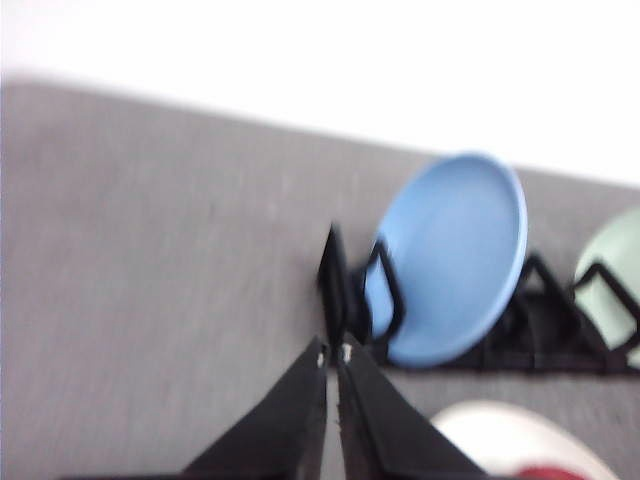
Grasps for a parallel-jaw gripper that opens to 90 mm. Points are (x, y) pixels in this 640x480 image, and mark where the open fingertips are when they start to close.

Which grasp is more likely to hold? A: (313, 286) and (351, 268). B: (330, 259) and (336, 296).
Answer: A

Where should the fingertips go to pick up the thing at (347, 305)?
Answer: [[305, 289], [362, 287]]

